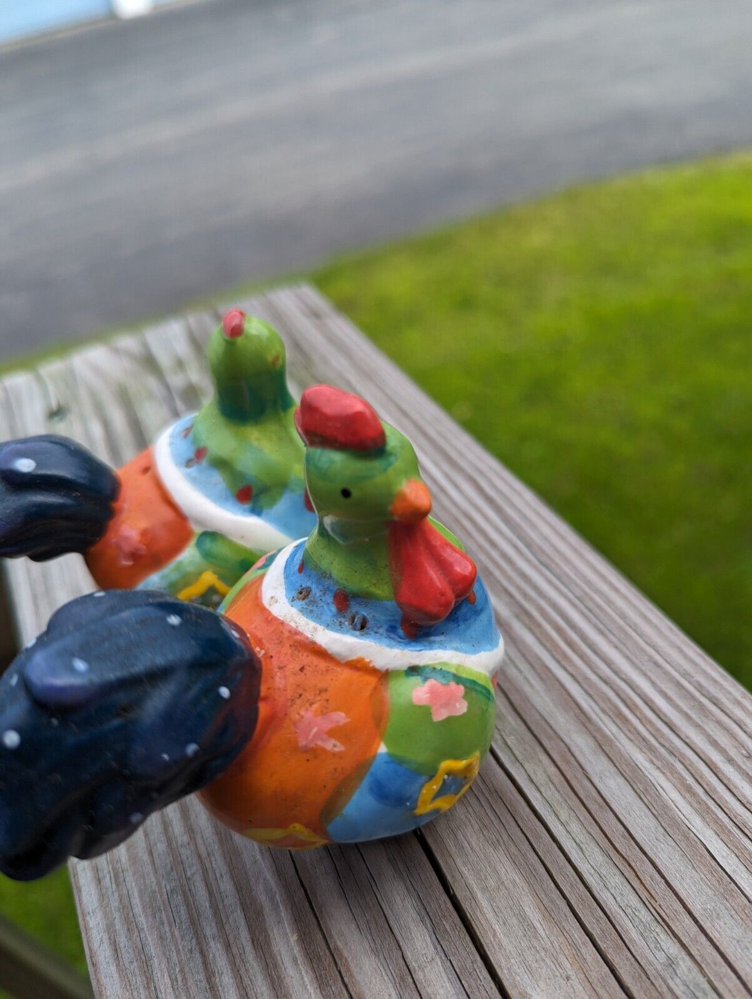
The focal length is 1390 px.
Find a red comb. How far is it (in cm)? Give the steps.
Location: (338, 419)
Endpoints: (298, 407), (385, 437)
Size in pixels = √((385 - 298)² + (437 - 407)²) = 92 px
Real size ≈ 1.7 cm
Depth = focal length × real size / size in pixels = 1390 × 1.7 / 92 = 25.7 cm
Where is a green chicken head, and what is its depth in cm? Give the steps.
Location: (358, 462)
Endpoints: (304, 392), (403, 522)
Size in pixels = √((403 - 304)² + (522 - 392)²) = 163 px
Real size ≈ 3.0 cm
Depth = focal length × real size / size in pixels = 1390 × 3.0 / 163 = 25.6 cm
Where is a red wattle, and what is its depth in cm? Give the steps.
Location: (426, 574)
Endpoints: (415, 524), (437, 624)
Size in pixels = √((437 - 415)² + (624 - 524)²) = 102 px
Real size ≈ 1.9 cm
Depth = focal length × real size / size in pixels = 1390 × 1.9 / 102 = 25.9 cm
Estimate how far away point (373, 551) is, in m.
0.265
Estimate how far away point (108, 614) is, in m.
0.244
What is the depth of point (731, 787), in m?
0.297
